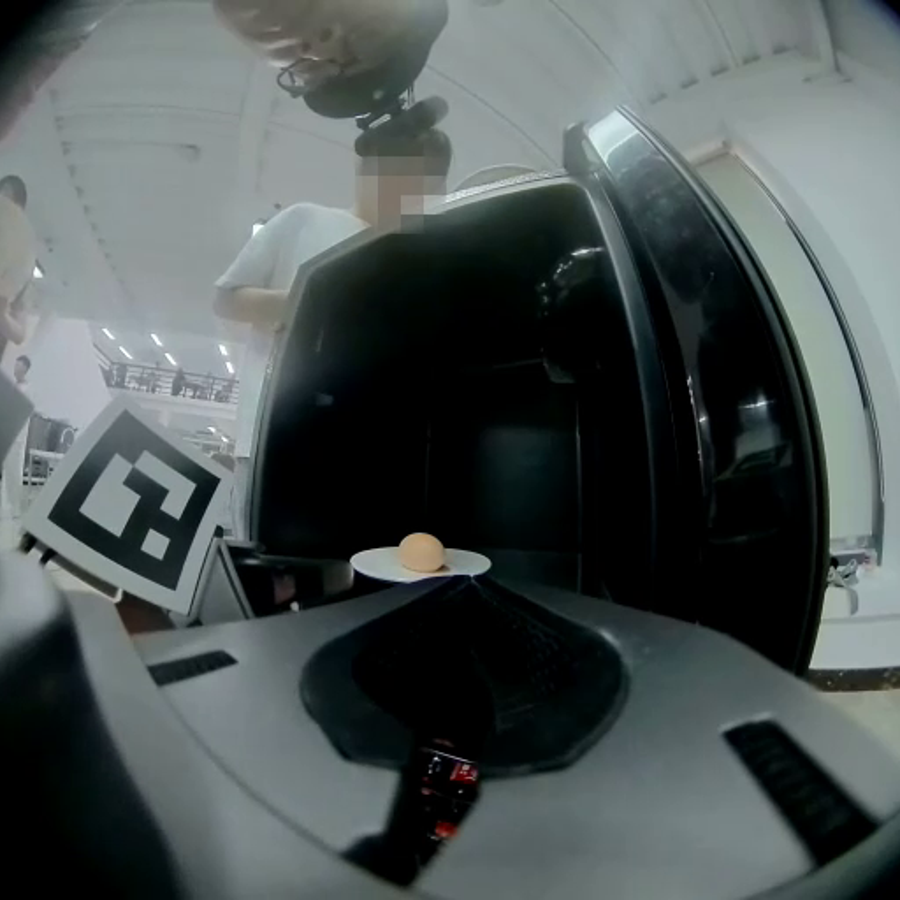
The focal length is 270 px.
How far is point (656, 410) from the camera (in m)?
0.118
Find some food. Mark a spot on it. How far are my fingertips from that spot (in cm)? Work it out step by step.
Where the fingertips would meet: pixel (454, 572), depth ≈ 10.7 cm
Food: pixel (422, 554), depth ≈ 25.8 cm
Forward = object depth - fingertip depth = 25.8 - 10.7 = 15.1 cm
Right of the fingertips ≈ -4.2 cm
Down from the fingertips ≈ 5.7 cm
Straight-line distance = √(forward² + right² + down²) = √(15.1² + (-4.2)² + 5.7²) = 16.7 cm
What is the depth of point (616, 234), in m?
0.140
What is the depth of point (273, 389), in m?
0.232
